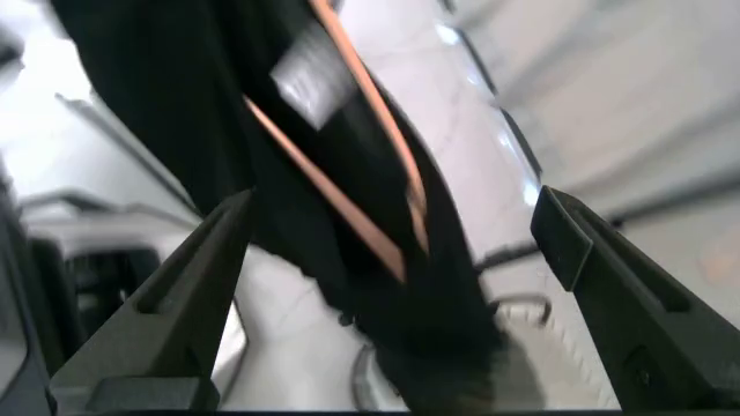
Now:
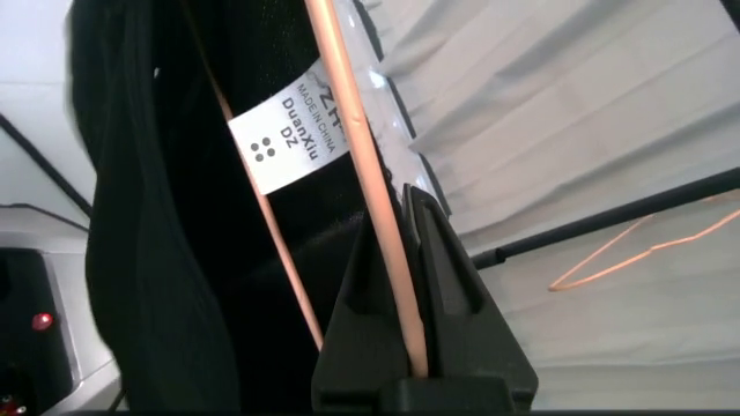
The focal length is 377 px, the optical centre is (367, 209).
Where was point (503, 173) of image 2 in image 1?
[603, 122]
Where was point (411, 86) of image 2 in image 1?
[486, 36]
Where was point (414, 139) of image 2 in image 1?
[495, 94]
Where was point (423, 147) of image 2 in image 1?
[505, 102]
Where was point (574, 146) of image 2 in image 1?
[698, 79]
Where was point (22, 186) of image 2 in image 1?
[132, 185]
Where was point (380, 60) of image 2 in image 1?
[452, 12]
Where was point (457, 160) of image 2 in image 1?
[543, 113]
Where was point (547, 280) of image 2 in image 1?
[664, 241]
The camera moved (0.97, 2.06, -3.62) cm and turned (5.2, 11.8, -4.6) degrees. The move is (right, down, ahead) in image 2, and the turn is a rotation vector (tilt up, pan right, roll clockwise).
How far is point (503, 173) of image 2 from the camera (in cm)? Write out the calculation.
Same point in image 1: (603, 122)
Lens distortion: small
Corrected for the turn = (603, 122) rotated by (-5.2, -11.8, 4.6) degrees = (508, 178)
Disparity in x = 508 - 503 = 5 px, too small to triangulate
Depth ≈ 144.4 cm
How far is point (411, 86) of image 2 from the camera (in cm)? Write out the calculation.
Same point in image 1: (486, 36)
Lens distortion: small
Corrected for the turn = (486, 36) rotated by (-5.2, -11.8, 4.6) degrees = (413, 89)
Disparity in y = 89 - 86 = 3 px, too small to triangulate
Depth ≈ 168.7 cm
